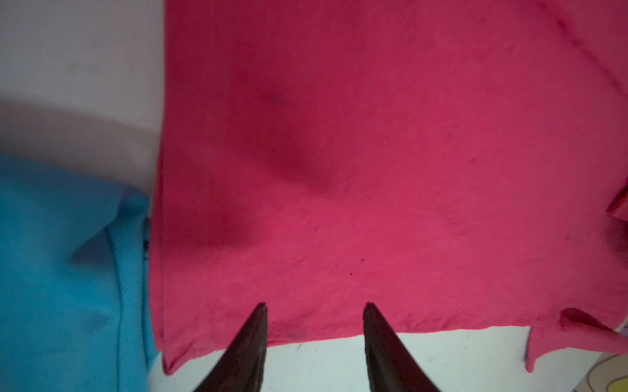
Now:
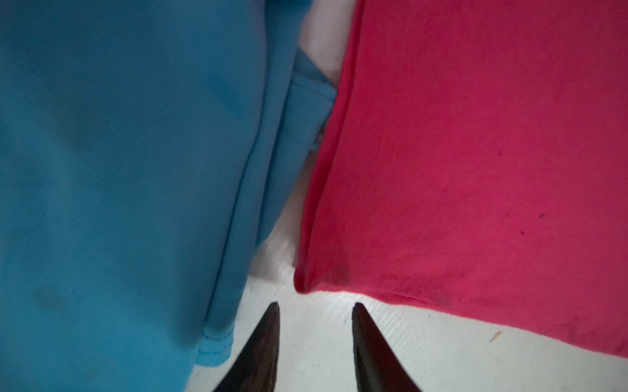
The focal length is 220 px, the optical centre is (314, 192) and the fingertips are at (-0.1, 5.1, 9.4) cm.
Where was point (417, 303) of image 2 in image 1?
[278, 343]
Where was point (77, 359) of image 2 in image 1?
out of view
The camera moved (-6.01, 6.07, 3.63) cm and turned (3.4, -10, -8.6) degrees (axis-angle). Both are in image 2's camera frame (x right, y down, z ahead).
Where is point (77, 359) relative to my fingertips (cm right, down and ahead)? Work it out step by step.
Same point in image 1: out of view, so can't triangulate
Depth by eye ≈ 8.8 cm
Right of the camera ≈ -9.5 cm
Down from the camera ≈ 6.3 cm
From the fingertips = (right, down, depth) - fingertips = (-9.5, 6.3, 8.8) - (-0.1, 5.1, 9.4) = (-9.4, 1.2, -0.6) cm
Between the fingers? no
